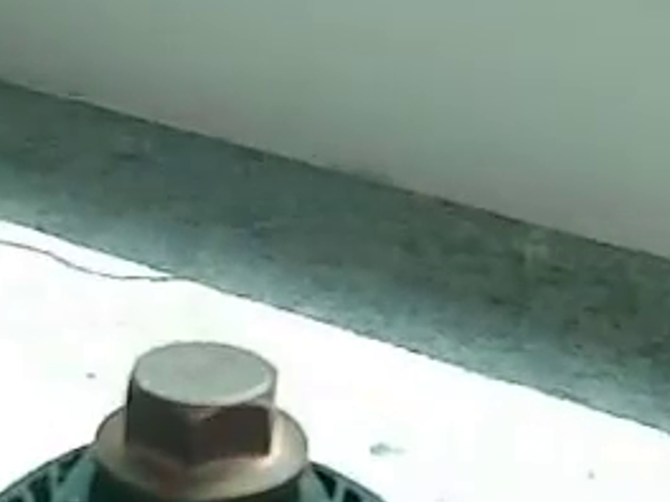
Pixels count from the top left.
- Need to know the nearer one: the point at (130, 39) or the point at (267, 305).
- The point at (267, 305)
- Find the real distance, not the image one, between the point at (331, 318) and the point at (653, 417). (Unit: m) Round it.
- 0.11m
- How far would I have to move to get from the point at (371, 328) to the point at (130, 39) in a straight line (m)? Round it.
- 0.21m
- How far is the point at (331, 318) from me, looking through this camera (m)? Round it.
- 0.41m
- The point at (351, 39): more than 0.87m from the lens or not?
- No
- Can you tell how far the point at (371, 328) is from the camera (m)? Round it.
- 0.40m
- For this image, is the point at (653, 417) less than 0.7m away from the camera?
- Yes
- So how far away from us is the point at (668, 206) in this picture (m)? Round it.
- 0.47m
